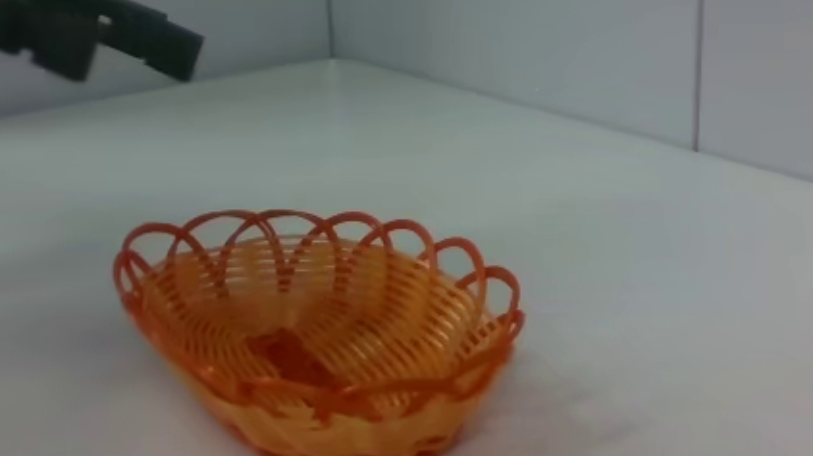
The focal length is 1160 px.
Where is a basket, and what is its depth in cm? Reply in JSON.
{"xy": [336, 349], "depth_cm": 43.4}
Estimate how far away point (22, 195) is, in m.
0.690
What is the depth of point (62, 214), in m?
0.649
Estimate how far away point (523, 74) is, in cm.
80.6
